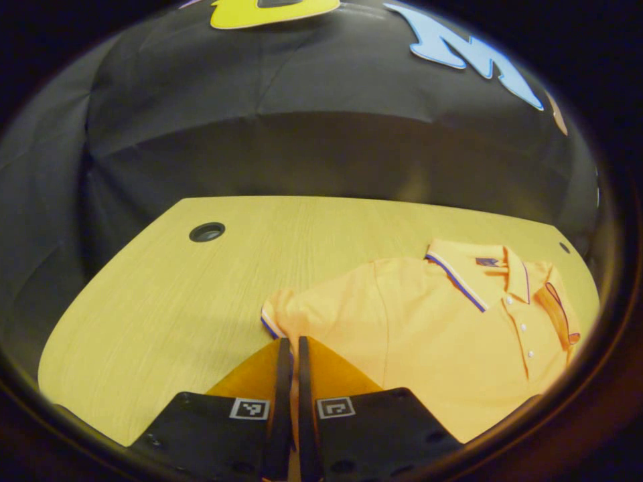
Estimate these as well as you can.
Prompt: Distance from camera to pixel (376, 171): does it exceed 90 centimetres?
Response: No

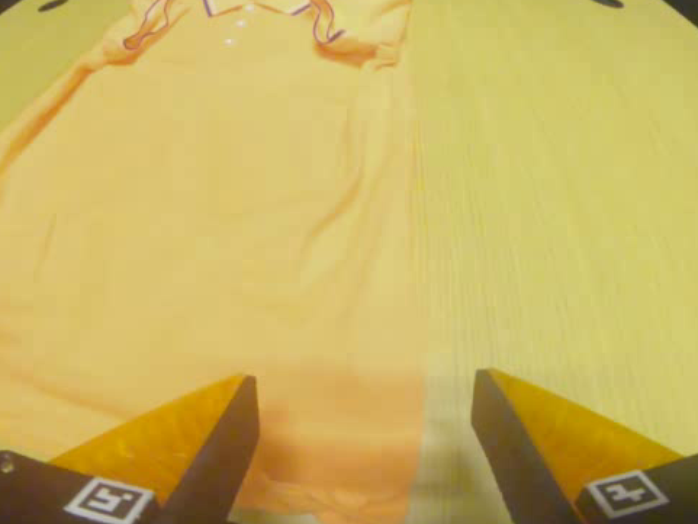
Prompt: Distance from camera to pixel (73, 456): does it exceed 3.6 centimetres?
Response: Yes

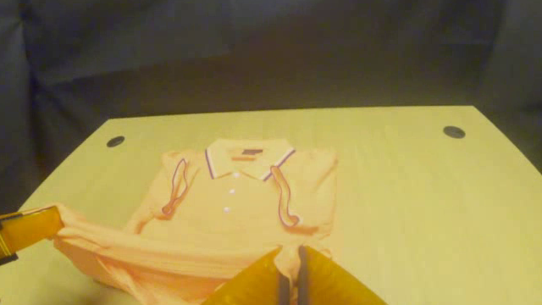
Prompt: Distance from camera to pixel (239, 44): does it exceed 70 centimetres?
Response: No

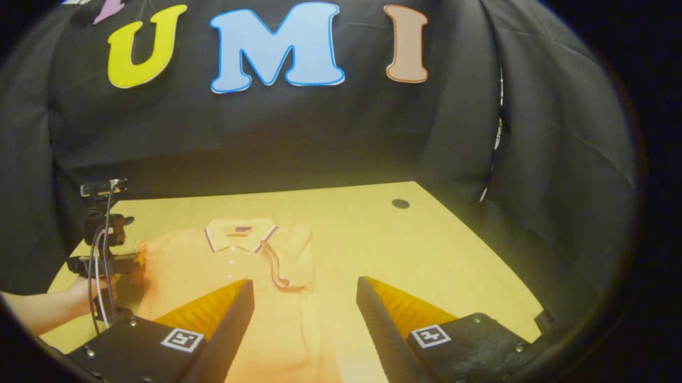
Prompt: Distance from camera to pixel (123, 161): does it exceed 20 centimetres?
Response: Yes

